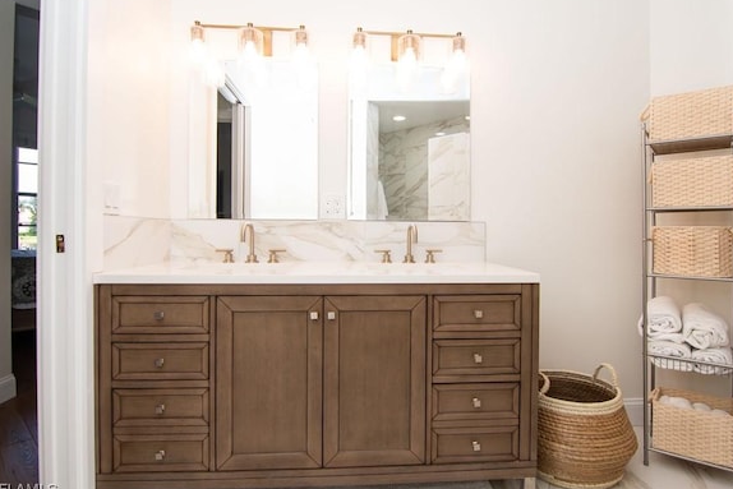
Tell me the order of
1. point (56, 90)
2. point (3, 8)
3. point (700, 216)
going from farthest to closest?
point (3, 8) > point (700, 216) > point (56, 90)

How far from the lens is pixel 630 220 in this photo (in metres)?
2.00

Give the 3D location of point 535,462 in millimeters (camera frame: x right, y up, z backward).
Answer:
(615, -790, -1423)

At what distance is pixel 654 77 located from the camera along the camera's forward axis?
1972mm

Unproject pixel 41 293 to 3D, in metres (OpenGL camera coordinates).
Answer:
(-1.04, -0.15, -1.29)

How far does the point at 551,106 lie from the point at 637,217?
2.42 feet

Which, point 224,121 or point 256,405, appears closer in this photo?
point 256,405

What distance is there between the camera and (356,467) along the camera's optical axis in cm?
141

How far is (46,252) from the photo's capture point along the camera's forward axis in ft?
4.22

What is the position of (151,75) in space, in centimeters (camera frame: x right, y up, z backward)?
(-95, 75, -174)

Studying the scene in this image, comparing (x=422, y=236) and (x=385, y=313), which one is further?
(x=422, y=236)

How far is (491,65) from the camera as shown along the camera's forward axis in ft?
6.43

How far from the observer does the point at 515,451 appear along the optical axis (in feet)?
4.66

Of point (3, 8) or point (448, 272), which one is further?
point (3, 8)

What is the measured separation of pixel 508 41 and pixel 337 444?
2019 millimetres

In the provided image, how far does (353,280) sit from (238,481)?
2.64 ft

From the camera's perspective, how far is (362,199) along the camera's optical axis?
1.96 meters

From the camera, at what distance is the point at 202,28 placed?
74.0 inches

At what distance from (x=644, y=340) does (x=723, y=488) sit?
62cm

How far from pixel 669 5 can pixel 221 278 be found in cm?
253

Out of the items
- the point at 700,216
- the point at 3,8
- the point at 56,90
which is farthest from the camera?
the point at 3,8

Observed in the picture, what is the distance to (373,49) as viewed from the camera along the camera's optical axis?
1.95 m

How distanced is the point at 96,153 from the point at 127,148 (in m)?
0.21
